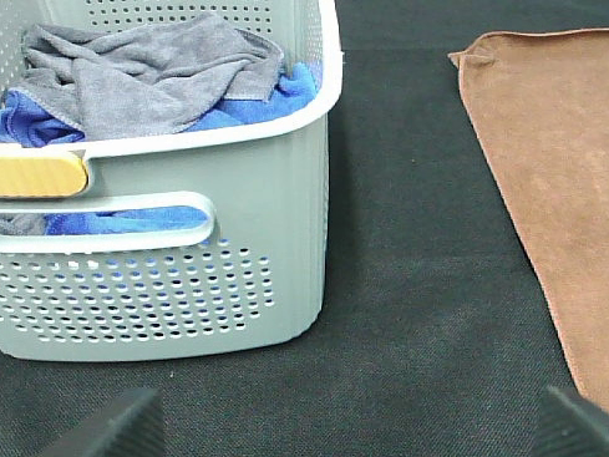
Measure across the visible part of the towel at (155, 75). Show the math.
Real span ≈ 22.3 cm
Opposite edges: (12, 86), (281, 67)
Apparent span = √((281 − 12)² + (86 − 67)²) = 270 px
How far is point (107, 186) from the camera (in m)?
0.29
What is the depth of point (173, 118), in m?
0.51
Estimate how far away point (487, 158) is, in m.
0.58
